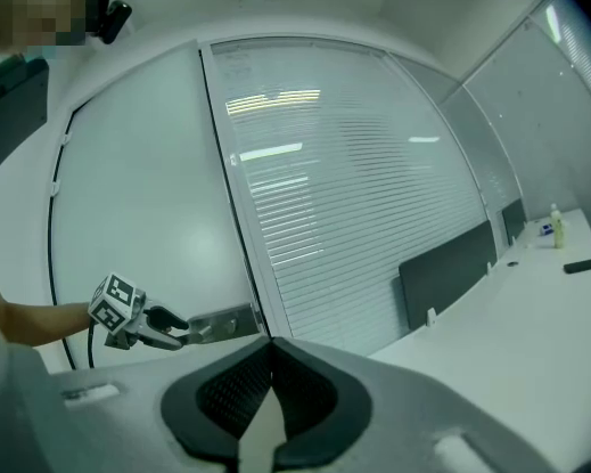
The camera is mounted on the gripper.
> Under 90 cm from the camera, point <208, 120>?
yes
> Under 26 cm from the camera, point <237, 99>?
no
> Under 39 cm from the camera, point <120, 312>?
yes
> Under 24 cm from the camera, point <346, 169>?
no
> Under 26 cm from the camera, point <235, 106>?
no
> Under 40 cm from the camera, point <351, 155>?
no
